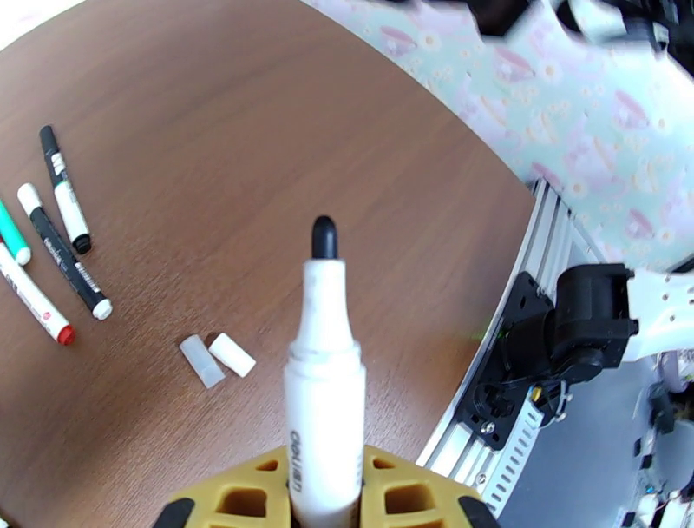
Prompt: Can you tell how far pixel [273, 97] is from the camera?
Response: 0.347m

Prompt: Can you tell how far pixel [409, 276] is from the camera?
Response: 0.325m

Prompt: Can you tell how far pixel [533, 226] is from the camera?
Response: 0.428m

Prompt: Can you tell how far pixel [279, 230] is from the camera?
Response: 0.296m

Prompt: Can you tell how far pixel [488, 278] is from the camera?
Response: 0.362m

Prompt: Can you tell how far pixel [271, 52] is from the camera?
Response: 0.374m

